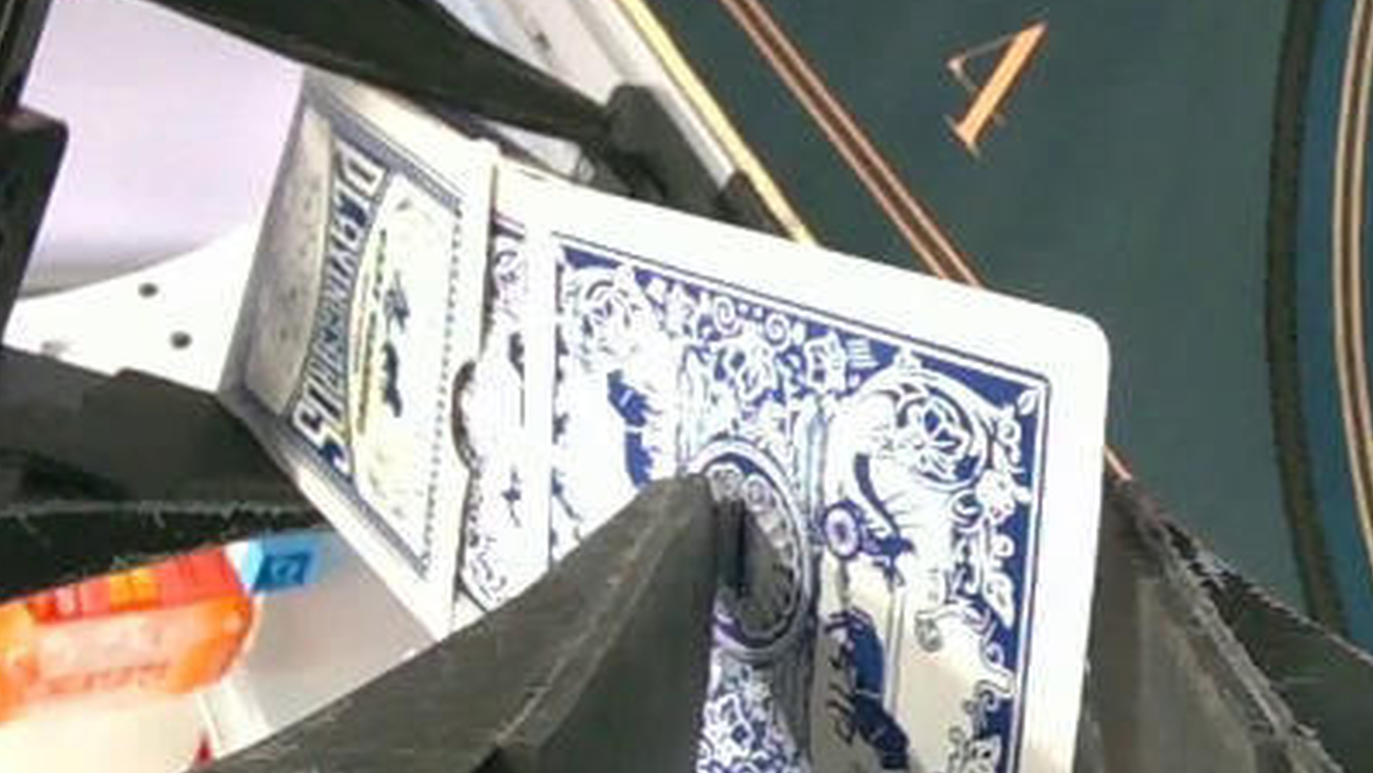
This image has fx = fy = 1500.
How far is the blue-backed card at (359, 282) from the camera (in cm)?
21.4
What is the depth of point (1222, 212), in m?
0.384
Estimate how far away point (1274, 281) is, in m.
0.373
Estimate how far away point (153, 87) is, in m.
0.670
